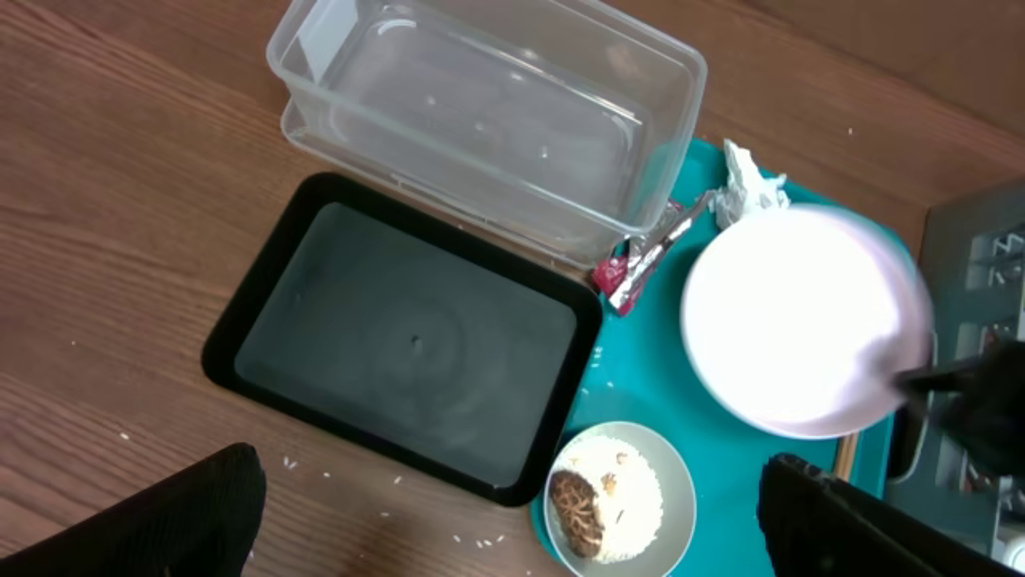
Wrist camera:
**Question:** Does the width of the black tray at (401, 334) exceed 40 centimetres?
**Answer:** No

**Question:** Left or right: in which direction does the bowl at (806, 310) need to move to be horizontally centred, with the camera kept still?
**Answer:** Left

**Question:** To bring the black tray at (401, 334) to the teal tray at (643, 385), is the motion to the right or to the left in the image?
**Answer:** Right

